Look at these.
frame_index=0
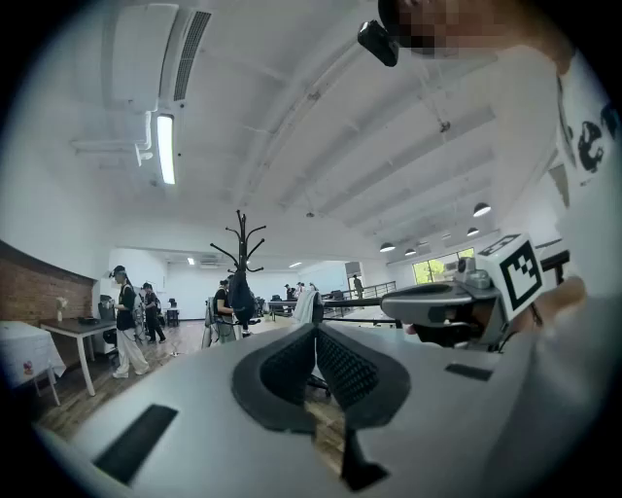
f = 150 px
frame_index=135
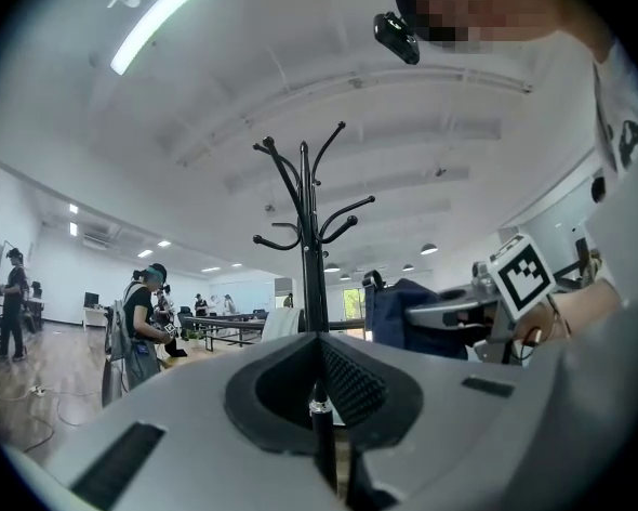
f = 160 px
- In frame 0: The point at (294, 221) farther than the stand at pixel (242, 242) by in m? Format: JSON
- {"estimate_m": 3.47}
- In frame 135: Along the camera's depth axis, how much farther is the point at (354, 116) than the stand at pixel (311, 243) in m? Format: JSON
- {"estimate_m": 1.50}
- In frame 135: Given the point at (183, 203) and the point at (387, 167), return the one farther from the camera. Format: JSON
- {"estimate": "point at (387, 167)"}
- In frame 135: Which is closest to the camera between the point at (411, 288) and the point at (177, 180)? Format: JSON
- {"estimate": "point at (411, 288)"}
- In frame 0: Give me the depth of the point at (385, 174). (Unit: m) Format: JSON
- {"estimate_m": 3.14}
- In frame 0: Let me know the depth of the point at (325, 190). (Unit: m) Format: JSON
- {"estimate_m": 3.67}
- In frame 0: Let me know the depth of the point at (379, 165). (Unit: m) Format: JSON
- {"estimate_m": 3.03}
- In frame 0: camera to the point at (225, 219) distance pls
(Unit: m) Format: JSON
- {"estimate_m": 3.19}
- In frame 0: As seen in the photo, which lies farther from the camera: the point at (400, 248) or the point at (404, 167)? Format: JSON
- {"estimate": "point at (400, 248)"}
